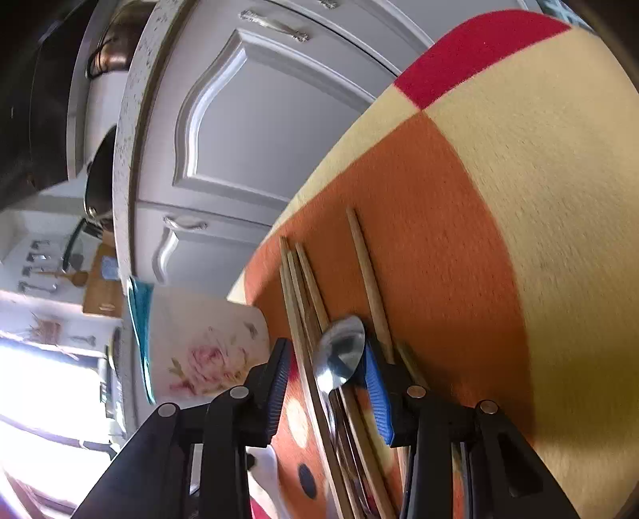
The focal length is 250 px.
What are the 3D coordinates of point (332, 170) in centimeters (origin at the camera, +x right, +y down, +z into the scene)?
(0.8, -8.5, 17.0)

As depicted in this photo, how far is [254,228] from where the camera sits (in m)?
0.583

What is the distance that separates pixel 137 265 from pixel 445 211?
0.759 meters

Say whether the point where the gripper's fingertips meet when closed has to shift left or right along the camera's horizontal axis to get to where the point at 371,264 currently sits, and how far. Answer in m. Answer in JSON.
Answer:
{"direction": "right", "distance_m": 0.025}

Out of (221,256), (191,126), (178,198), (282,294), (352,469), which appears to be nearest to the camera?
(352,469)

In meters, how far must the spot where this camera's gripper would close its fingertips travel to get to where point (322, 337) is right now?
0.014

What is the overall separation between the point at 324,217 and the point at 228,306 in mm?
123

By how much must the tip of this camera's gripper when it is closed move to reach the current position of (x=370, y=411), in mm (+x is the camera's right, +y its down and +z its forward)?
(25, 32, -12)

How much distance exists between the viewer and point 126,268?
53.7 cm

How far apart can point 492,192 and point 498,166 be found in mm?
13

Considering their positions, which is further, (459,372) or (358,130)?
(358,130)

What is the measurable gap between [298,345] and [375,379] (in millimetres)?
85

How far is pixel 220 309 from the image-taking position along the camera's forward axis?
0.690 ft

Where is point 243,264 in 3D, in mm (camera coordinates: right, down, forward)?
(-235, -56, 712)

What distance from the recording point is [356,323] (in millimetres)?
130

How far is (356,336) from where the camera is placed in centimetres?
12.5

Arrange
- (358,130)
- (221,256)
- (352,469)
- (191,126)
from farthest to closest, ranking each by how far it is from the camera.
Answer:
(221,256) → (191,126) → (358,130) → (352,469)

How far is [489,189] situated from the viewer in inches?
3.06

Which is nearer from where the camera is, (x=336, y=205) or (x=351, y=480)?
(x=351, y=480)

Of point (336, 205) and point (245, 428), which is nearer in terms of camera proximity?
point (245, 428)

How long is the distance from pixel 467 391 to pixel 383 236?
0.086 metres

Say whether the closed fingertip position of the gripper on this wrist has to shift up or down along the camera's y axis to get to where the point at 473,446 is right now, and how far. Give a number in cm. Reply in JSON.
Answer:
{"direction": "down", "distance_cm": 1.8}

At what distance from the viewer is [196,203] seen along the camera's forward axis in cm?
46.2

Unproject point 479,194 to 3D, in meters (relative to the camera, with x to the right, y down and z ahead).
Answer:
(0.065, -0.037, 0.082)

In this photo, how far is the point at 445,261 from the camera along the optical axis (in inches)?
3.74

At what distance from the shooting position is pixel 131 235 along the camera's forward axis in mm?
462

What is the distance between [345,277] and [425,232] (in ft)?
0.188
